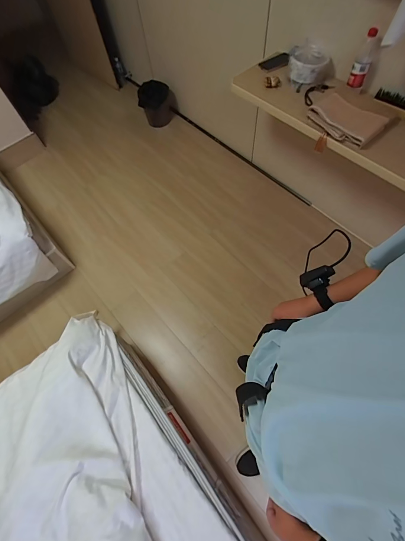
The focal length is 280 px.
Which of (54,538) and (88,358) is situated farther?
(88,358)

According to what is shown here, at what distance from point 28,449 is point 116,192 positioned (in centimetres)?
171.4

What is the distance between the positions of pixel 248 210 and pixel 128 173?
39.29 inches

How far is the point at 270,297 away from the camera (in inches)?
65.66

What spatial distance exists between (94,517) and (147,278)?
113.7 centimetres

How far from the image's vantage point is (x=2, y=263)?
4.379 feet

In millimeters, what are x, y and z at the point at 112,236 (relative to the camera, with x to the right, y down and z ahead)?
(-603, -227, 1842)

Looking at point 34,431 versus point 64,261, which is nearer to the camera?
point 34,431

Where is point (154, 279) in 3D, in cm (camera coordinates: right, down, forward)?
(-29.9, 5.9, 170.0)

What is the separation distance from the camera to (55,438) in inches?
33.96

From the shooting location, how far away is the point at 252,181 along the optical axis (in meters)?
2.10

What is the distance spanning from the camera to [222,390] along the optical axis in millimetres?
1401

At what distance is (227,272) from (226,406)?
2.537ft

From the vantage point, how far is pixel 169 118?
2.56 meters

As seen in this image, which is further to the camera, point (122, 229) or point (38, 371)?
point (122, 229)

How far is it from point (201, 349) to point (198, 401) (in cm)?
26.4

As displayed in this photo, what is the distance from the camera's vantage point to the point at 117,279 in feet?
5.58

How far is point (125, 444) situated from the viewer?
0.92 metres

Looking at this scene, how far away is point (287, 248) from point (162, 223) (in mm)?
877

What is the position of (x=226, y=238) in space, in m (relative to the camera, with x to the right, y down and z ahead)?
(0.167, -0.223, 1.913)

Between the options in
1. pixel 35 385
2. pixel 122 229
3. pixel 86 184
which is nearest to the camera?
pixel 35 385

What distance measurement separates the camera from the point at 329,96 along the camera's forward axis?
1.26 meters

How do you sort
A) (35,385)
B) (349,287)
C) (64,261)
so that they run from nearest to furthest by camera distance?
(349,287)
(35,385)
(64,261)
